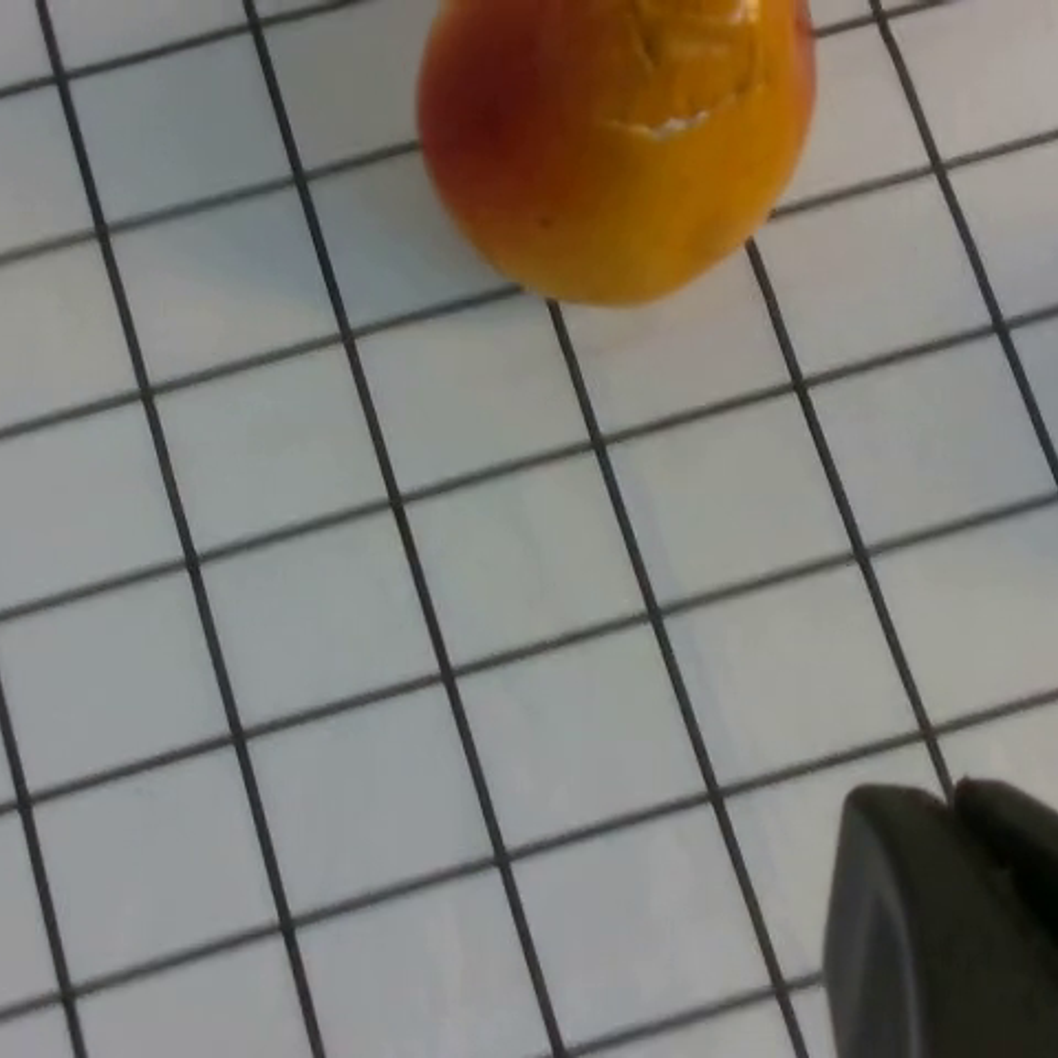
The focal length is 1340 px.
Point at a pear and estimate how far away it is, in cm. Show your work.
Pixel: (620, 137)
Endpoints: (424, 153), (801, 153)
Size in the image = 801 - 424 = 377 px
Actual size ≈ 8.5 cm
Depth = focal length × actual size / size in the image = 1340 × 8.5 / 377 = 30.2 cm
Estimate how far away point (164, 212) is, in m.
0.36
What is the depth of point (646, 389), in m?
0.34
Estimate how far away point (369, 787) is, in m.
0.32
